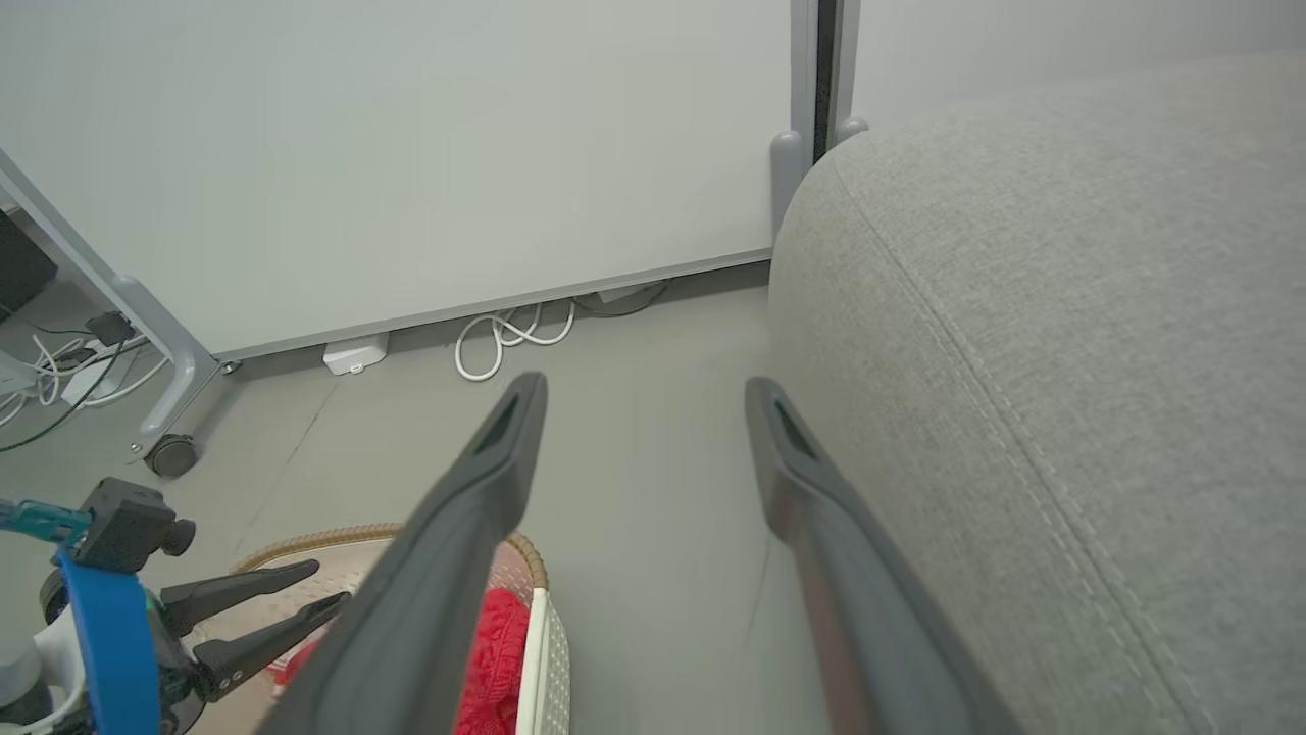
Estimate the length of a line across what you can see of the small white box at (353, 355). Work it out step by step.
True size ≈ 10.0 cm
Edge pixels: (324, 362), (387, 349)
Size in pixels = sqrt((387 - 324)^2 + (362 - 349)^2) = 64 px
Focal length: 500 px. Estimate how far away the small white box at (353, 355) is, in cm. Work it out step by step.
Distance from the camera = focal length * true size / size in pixels = 500 * 10.0 / 64 = 78.1 cm
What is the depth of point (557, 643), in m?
0.355
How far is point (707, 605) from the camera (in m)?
0.461
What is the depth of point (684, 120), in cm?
59.6
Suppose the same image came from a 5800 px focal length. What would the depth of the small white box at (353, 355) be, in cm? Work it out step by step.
Distance from the camera = focal length * true size / size in pixels = 5800 * 10.0 / 64 = 906.2 cm
